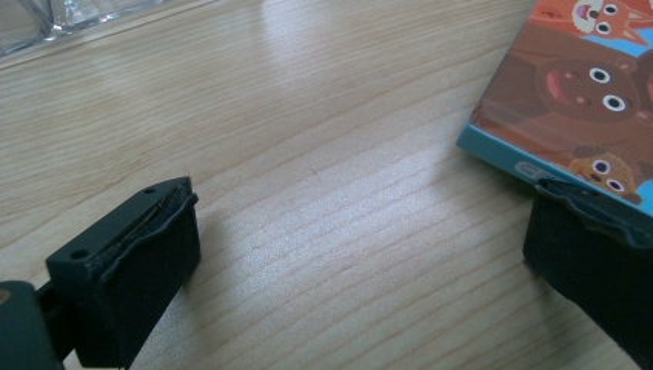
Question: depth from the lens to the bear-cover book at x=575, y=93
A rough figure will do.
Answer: 9 cm

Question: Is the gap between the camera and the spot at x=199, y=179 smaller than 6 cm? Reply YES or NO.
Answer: NO

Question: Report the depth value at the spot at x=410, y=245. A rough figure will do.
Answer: 10 cm

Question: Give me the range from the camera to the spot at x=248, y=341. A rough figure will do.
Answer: 9 cm

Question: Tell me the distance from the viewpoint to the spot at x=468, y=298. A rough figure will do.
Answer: 9 cm

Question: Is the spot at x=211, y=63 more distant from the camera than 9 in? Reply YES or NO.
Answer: NO

